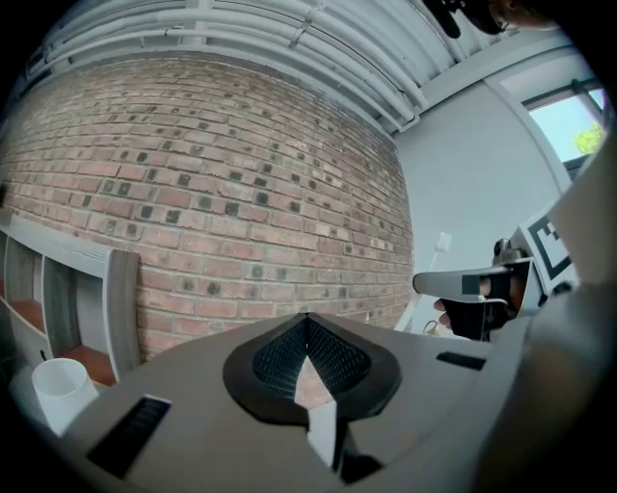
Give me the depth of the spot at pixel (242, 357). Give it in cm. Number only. 4.9
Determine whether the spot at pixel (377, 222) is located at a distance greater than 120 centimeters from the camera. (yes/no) no
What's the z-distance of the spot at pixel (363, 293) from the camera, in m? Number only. 0.615
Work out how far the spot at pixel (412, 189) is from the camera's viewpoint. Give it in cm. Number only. 100.3
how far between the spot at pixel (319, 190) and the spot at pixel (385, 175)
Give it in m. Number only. 0.624
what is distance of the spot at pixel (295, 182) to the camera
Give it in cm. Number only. 52.0
